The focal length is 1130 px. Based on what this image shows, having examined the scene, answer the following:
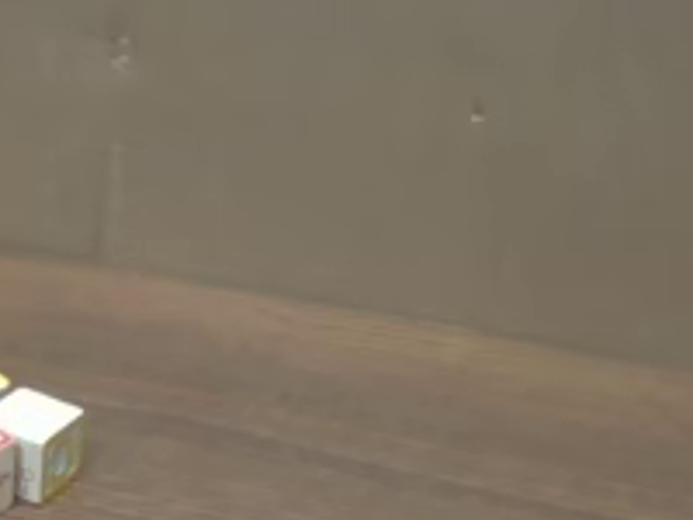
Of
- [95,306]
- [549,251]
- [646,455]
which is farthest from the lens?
[549,251]

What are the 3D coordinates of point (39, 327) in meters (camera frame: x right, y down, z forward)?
(-0.160, 0.035, 0.571)

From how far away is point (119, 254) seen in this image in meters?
0.663

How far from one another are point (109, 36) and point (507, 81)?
218mm

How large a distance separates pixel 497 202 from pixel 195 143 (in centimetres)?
17.2

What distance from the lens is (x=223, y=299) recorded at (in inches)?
25.34

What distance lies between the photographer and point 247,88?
2.052ft

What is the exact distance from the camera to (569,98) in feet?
2.026

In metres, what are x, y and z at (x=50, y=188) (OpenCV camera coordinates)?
(-0.175, -0.042, 0.652)

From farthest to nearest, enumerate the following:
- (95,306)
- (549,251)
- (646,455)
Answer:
(549,251) > (95,306) > (646,455)

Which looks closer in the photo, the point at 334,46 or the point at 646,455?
the point at 646,455

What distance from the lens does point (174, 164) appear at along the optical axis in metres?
0.642

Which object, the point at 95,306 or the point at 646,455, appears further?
the point at 95,306

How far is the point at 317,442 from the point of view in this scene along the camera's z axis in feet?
1.688

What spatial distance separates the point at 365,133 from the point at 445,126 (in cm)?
4.3

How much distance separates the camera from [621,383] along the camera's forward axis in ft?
2.068

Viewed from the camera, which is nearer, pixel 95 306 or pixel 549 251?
pixel 95 306

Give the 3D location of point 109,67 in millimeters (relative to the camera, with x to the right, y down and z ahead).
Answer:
(-134, -107, 625)

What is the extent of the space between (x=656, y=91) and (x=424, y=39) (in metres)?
0.125

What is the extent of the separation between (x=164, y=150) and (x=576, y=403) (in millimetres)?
266

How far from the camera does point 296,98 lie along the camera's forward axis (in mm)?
625

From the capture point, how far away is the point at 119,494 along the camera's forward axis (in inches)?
17.58

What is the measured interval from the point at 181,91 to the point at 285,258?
11.2 cm
